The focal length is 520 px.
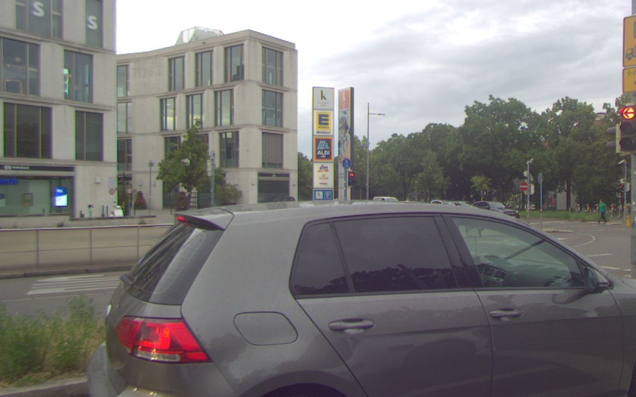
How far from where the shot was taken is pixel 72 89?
38.6 m

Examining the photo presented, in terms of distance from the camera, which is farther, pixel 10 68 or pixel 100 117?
pixel 10 68

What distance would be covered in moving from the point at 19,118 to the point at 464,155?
140 feet

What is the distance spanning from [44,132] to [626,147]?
2424 inches

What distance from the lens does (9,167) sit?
35707mm

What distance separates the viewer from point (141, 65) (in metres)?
58.6

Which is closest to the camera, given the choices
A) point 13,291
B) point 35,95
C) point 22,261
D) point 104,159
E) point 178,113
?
point 13,291

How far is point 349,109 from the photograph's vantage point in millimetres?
39312

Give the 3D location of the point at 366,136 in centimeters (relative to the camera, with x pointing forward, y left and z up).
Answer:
(4939, -474, 569)

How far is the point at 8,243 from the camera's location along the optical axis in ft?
59.9

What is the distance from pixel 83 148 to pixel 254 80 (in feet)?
54.2

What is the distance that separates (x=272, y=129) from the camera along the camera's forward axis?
5186 cm

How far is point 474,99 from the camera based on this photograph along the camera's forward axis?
61578mm

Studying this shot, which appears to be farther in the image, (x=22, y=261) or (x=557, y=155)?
(x=557, y=155)

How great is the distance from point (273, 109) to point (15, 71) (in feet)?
68.8

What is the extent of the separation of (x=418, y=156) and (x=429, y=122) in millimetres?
7144

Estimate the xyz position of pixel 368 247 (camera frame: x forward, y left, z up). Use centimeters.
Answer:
(350, -35, -32)

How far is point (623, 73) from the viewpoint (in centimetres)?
892

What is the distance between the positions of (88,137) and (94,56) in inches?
221

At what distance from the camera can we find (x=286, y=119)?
52.9m

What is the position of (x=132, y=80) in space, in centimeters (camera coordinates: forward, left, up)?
(5913, 1977, 1230)

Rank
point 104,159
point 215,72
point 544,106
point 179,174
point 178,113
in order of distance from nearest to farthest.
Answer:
1. point 179,174
2. point 104,159
3. point 215,72
4. point 178,113
5. point 544,106

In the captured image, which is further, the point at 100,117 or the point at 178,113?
the point at 178,113
